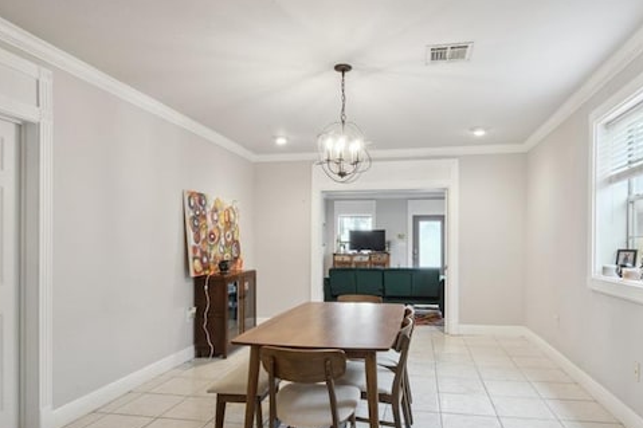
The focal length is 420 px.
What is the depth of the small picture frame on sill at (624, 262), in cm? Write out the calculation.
Edge pixels: (622, 248), (622, 277)
Physical span ≈ 21.1 cm
Span in pixels = 277 - 248 = 29 px
Distance from the camera = focal length · physical span / span in pixels = 420 · 21.1 / 29 = 305.6 cm
